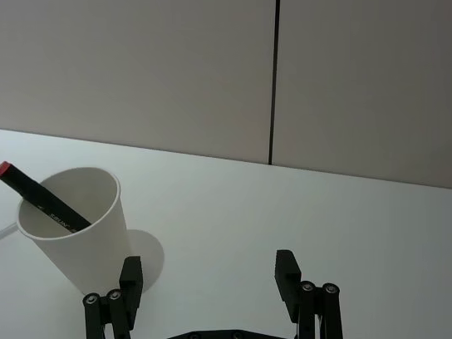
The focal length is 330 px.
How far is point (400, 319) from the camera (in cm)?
30.3
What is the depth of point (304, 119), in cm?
40.6
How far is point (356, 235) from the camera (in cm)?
37.3
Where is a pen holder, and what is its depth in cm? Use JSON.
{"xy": [90, 254], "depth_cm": 27.1}
